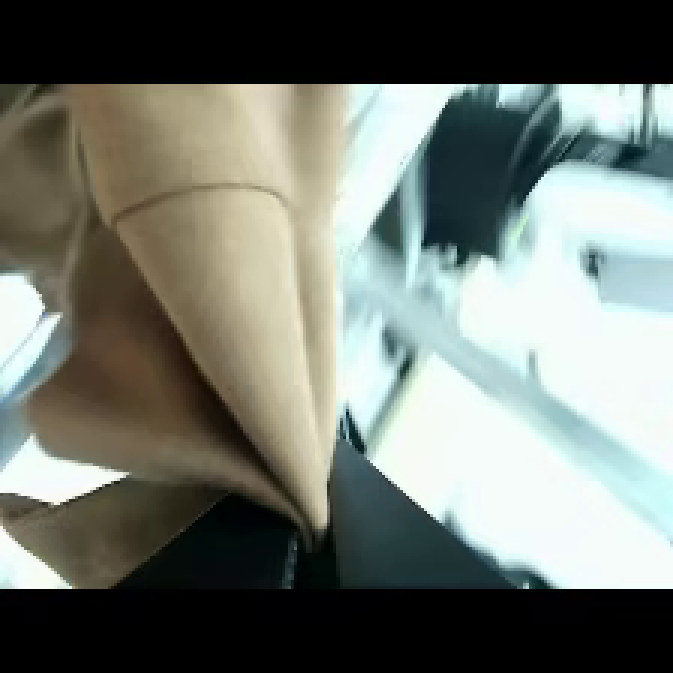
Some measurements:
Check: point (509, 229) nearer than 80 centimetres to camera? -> yes
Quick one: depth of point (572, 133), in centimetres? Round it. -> Approximately 56 centimetres.
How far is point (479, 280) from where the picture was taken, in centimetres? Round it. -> The depth is 83 centimetres.
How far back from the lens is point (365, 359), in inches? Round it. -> The depth is 25 inches.
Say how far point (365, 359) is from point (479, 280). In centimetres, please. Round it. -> roughly 26 centimetres
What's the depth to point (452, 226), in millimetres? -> It's roughly 617 millimetres from the lens.
